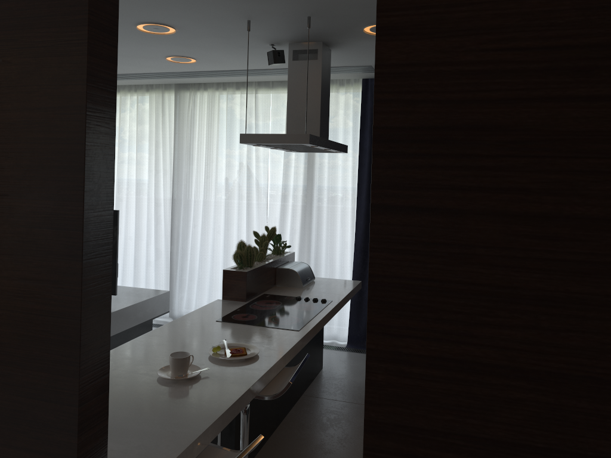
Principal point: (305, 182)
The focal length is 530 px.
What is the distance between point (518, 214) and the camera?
93 cm

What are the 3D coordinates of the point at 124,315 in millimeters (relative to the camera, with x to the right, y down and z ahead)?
(-1469, 1085, 4274)

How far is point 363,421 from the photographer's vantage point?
3.48 metres

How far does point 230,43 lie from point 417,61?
300cm

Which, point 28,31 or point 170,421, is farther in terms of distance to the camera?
point 170,421

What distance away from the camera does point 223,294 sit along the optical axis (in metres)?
3.57

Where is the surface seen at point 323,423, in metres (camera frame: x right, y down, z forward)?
(0.12, 1.58, 3.45)

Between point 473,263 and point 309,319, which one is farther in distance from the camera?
point 309,319

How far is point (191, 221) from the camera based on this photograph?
18.5 ft

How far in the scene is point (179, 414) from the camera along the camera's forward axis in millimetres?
1854

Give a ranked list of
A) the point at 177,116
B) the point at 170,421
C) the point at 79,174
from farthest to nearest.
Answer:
the point at 177,116 > the point at 170,421 > the point at 79,174

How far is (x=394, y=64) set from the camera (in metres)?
0.99

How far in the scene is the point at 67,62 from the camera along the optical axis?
121cm

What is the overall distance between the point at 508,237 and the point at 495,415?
1.05ft

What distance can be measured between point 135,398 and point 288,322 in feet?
3.94

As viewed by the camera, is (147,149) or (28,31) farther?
(147,149)

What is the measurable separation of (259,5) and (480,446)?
8.28 ft

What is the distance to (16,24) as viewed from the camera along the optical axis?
1.25 meters

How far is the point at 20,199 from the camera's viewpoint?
125cm

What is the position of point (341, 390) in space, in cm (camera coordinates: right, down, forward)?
(27, 158, 399)

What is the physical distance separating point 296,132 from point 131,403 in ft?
7.24

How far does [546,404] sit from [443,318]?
8.7 inches

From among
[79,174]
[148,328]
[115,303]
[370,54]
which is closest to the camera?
[79,174]
